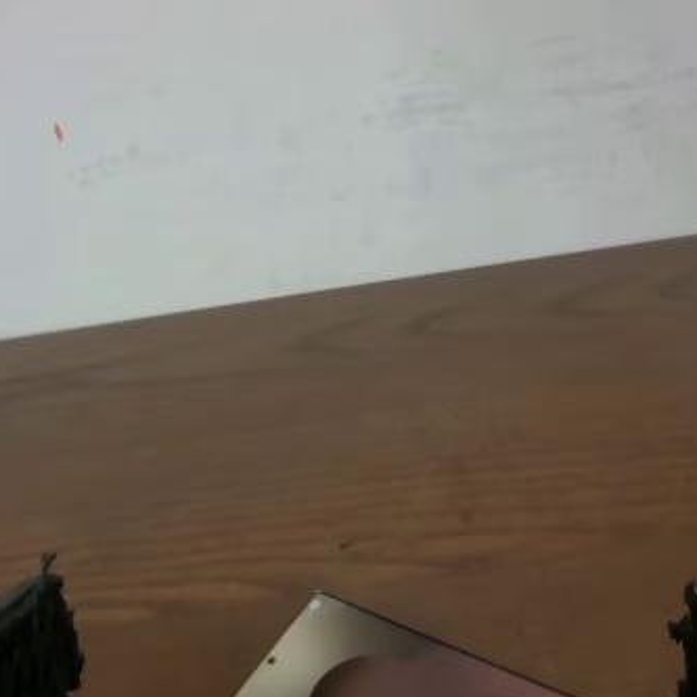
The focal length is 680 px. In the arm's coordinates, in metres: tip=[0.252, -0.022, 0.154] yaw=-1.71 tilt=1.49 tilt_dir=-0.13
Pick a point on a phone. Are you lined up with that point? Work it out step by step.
Phone: at (338, 637)
Spot straight below the gripper: below the picture
Error right in the picture ≈ -0.042 m
Error up in the picture ≈ 0.123 m
Picture right, in the arm's axes = (cos(yaw), sin(yaw)) = (cos(-1.71), sin(-1.71)) = (-0.139, -0.990)
Picture up, in the arm's axes = (-sin(yaw), cos(yaw)) = (0.990, -0.139)
Move = error right * picture right + error up * picture up = -0.042 * (-0.139, -0.990) + 0.123 * (0.990, -0.139) = (0.128, 0.024) m
Target = tip + move = (0.252, -0.022) + (0.128, 0.024) = (0.380, 0.002) m
Distance to move = sqrt(0.128^2 + 0.024^2) = 0.130 m
Lined up (within 0.02 m)? 0.130 >= 0.02, so no
